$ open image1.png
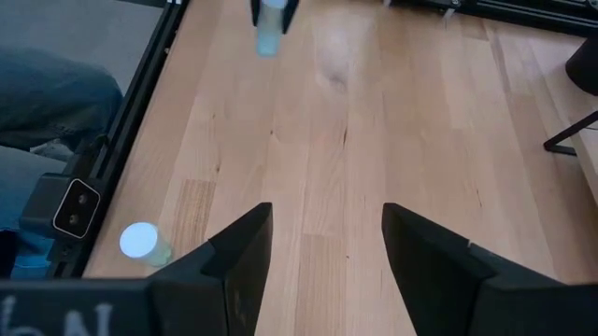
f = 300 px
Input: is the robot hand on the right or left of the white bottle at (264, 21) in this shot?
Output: right
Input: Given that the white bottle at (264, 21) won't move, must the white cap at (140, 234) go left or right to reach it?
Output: right
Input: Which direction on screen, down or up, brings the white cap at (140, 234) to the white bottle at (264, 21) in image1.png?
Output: up
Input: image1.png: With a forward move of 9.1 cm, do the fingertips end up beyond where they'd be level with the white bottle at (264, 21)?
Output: nope
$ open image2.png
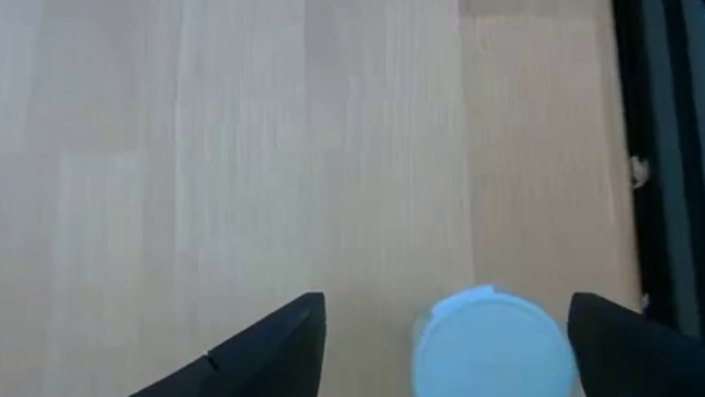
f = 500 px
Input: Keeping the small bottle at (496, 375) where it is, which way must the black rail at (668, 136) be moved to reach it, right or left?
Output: left
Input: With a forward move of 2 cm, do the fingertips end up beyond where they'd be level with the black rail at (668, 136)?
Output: nope
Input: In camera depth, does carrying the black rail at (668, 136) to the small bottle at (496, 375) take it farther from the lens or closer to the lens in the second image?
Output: closer
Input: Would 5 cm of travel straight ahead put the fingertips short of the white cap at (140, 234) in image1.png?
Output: yep
